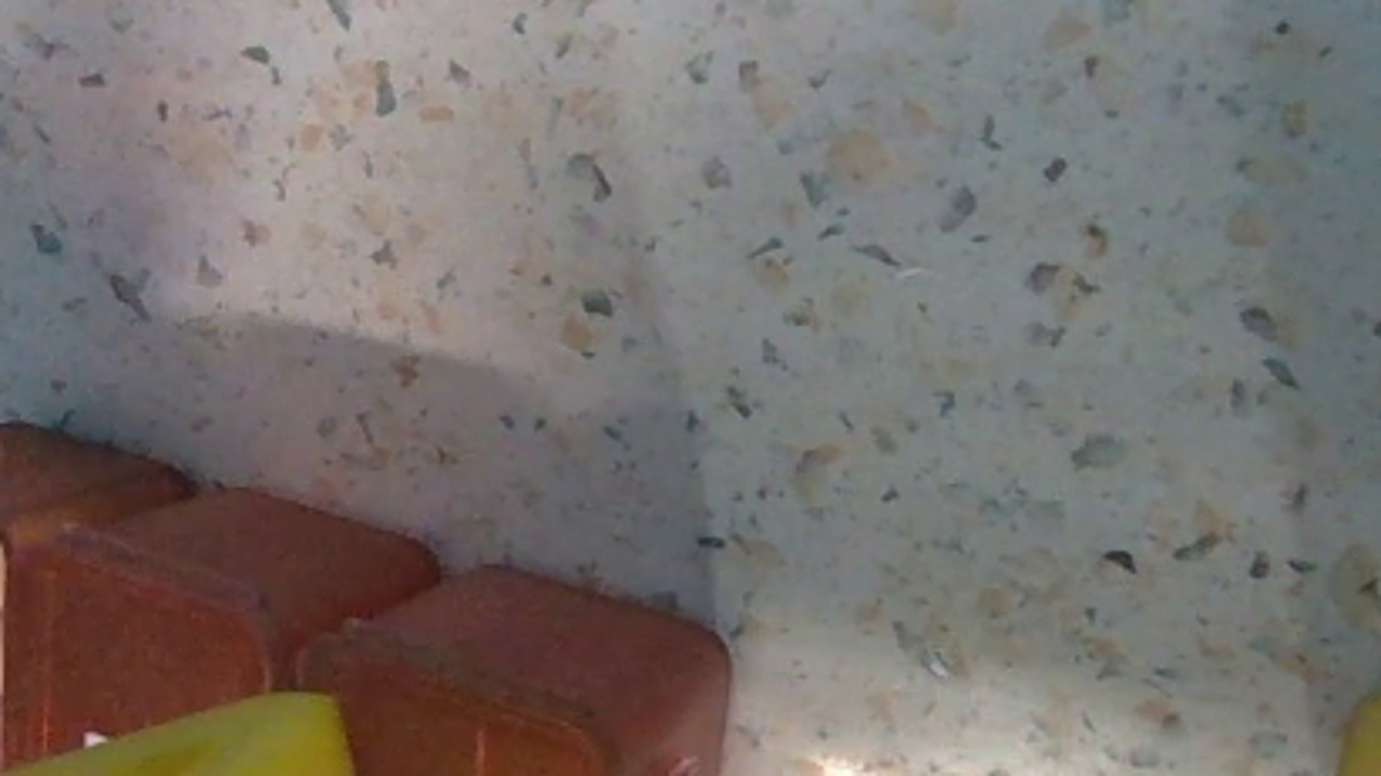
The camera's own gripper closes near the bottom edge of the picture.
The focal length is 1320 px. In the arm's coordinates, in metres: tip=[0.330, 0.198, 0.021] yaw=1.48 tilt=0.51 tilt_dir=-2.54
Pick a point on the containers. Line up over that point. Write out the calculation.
Containers: at (509, 760)
Spot straight below the gripper: (897, 698)
Gap right in the picture ≈ -0.021 m
Gap up in the picture ≈ 0.001 m
Picture right, in the arm's axes = (cos(yaw), sin(yaw)) = (cos(1.48), sin(1.48)) = (0.091, 0.996)
Picture up, in the arm's axes = (-sin(yaw), cos(yaw)) = (-0.996, 0.091)
Move = gap right × picture right + gap up × picture up = -0.021 × (0.091, 0.996) + 0.001 × (-0.996, 0.091) = (-0.003, -0.021) m
Target = tip + move = (0.330, 0.198) + (-0.003, -0.021) = (0.327, 0.177) m
Length of the move = √((-0.003)² + (-0.021)²) = 0.021 m
Lined up to begin with (within 0.02 m)? 0.021 ≥ 0.02, so no
